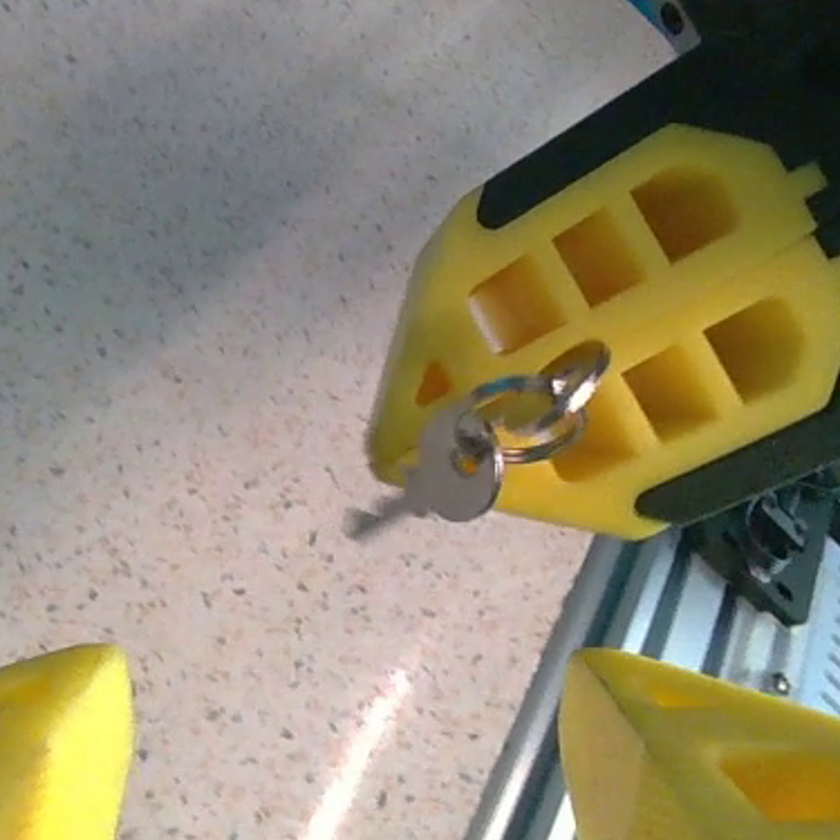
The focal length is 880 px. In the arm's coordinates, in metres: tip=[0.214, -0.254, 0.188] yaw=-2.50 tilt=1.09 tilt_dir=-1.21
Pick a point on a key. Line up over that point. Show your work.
Key: at (451, 478)
Going straight down, the gripper lands at: (31, 807)
Gap right in the picture: about 0.012 m
Gap up in the picture: about 0.026 m
Picture right, in the arm's axes = (cos(yaw), sin(yaw)) = (cos(-2.50), sin(-2.50)) = (-0.801, -0.598)
Picture up, in the arm's axes = (-sin(yaw), cos(yaw)) = (0.598, -0.801)
Move = gap right * picture right + gap up * picture up = 0.012 * (-0.801, -0.598) + 0.026 * (0.598, -0.801) = (0.006, -0.028) m
Target = tip + move = (0.214, -0.254) + (0.006, -0.028) = (0.220, -0.282) m
Distance to move = sqrt(0.006^2 + (-0.028)^2) = 0.029 m
Already lined up (within 0.02 m)? 0.029 >= 0.02, so no
